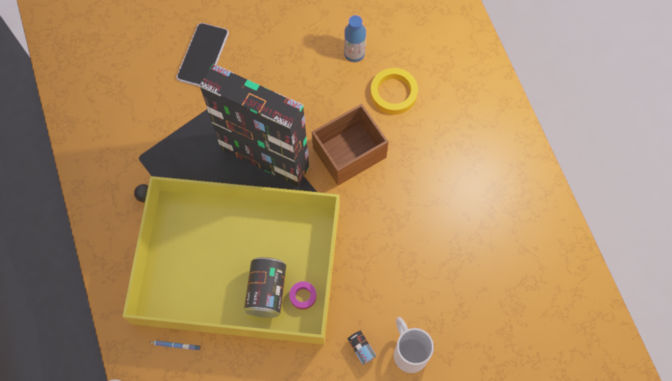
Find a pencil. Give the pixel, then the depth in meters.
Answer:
(176, 344), 1.667 meters

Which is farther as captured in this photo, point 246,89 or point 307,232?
point 307,232

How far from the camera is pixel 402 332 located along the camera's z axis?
1.652 metres

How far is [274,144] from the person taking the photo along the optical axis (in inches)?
64.05

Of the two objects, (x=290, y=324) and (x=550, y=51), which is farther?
(x=550, y=51)

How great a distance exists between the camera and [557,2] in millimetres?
2763

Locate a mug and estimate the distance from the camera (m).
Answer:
[412,348], 1.667 m

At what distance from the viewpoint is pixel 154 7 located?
6.427ft

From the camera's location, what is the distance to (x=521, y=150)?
5.981 feet

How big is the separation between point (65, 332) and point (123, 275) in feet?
1.219

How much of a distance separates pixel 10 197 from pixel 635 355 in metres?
1.416

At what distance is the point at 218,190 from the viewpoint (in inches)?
68.72

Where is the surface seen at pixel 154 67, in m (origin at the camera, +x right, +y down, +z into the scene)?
(-0.422, -0.286, 1.902)

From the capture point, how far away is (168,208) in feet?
5.829

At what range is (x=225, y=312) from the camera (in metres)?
1.696

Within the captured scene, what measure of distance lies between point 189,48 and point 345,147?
17.30 inches

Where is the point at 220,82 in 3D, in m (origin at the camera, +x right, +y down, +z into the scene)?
(-0.217, -0.202, 1.543)

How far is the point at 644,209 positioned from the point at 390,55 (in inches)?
42.32

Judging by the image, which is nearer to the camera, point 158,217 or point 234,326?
point 234,326
